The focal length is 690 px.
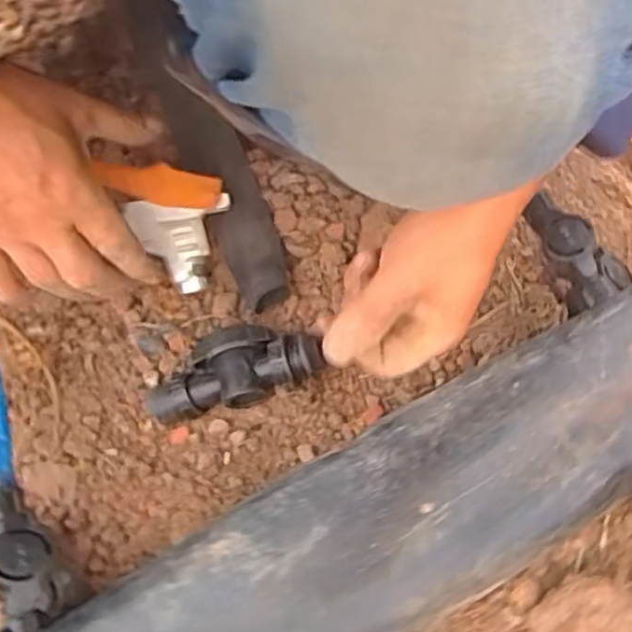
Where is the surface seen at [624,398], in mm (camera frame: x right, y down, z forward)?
(165, 44, 339)

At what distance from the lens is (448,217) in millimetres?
359

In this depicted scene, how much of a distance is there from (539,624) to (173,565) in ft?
0.643

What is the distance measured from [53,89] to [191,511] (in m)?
0.255

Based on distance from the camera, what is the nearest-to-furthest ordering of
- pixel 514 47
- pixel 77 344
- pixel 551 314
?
pixel 514 47 < pixel 551 314 < pixel 77 344

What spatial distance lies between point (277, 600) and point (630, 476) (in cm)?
18.9

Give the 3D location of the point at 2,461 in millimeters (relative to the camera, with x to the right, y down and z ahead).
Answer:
(-167, 83, 413)

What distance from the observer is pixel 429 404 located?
36.7 cm

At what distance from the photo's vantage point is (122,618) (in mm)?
339

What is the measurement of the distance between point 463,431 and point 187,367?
224 millimetres

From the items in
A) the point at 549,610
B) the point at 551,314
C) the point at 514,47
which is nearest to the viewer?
the point at 514,47

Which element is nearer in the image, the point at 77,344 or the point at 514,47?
the point at 514,47

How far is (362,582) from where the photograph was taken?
32.9 centimetres

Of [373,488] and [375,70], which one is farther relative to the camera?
[373,488]

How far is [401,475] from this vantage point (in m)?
0.351

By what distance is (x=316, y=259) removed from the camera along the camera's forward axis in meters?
0.501

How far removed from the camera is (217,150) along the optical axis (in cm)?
52.8

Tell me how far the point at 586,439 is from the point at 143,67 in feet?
1.637

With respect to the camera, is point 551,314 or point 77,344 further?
point 77,344

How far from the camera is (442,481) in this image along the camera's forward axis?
34.2cm

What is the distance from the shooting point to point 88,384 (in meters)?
0.498

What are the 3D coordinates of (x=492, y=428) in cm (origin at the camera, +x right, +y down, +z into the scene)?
(9.4, 6.0, 34.6)

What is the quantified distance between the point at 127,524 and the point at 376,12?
0.373 metres
